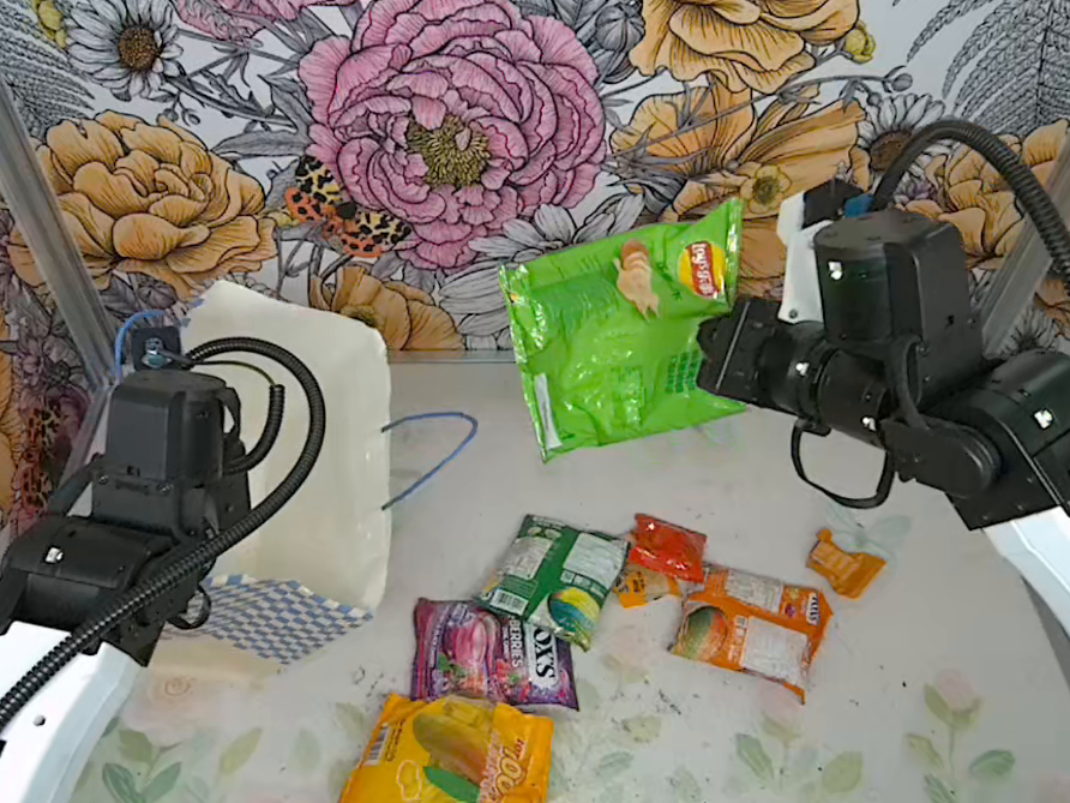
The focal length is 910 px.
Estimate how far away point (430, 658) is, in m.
0.930
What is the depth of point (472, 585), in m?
1.008
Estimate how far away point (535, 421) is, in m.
0.779
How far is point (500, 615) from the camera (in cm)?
94.5
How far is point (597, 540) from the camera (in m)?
1.010
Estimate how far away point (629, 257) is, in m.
0.684
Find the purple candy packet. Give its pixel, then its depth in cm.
(460, 651), 92.4 cm
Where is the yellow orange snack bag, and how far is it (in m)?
(461, 777), 0.814 m
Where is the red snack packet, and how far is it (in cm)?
(659, 545), 100.6 cm
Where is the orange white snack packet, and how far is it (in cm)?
(745, 622), 94.0 cm
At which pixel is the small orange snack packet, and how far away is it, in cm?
(851, 573), 101.2 cm
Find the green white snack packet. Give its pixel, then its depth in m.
(552, 574), 0.974 m
